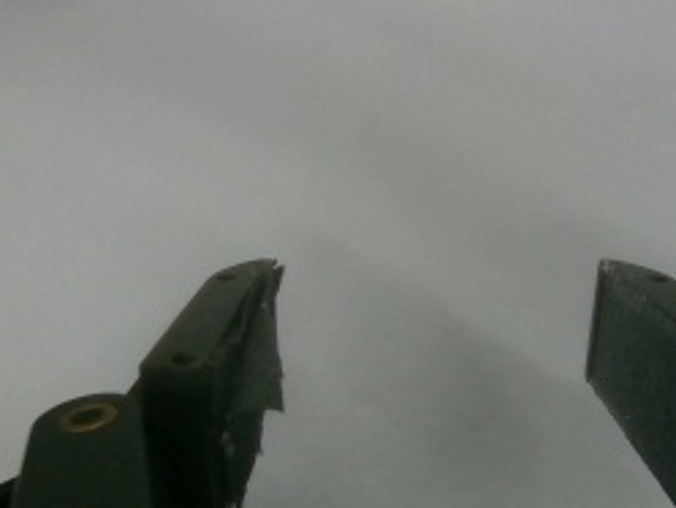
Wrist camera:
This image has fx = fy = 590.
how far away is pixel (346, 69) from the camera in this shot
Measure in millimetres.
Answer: 156
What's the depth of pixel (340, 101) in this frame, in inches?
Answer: 6.0
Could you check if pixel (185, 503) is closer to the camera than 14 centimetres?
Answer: yes
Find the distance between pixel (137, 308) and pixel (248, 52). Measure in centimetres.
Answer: 7.1
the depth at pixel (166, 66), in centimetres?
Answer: 15.5
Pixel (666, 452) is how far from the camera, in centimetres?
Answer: 7.5
